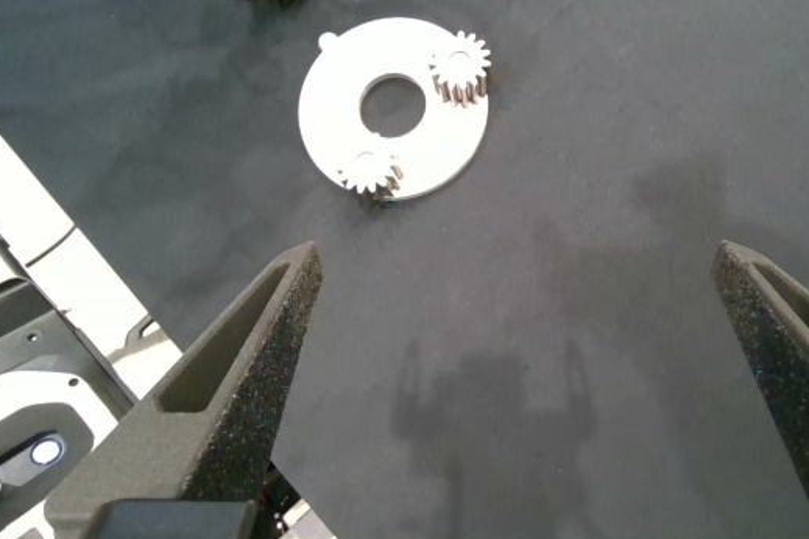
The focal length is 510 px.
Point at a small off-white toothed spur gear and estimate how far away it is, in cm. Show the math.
Position in the image: (460, 64)
Edges: (454, 103), (464, 36)
Span in the image = √((464 - 454)² + (103 - 36)²) = 68 px
Actual span ≈ 4.6 cm
Depth = focal length × actual span / span in the image = 510 × 4.6 / 68 = 34.5 cm
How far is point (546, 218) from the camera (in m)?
0.353
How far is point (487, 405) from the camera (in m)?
0.338
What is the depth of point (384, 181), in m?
0.329
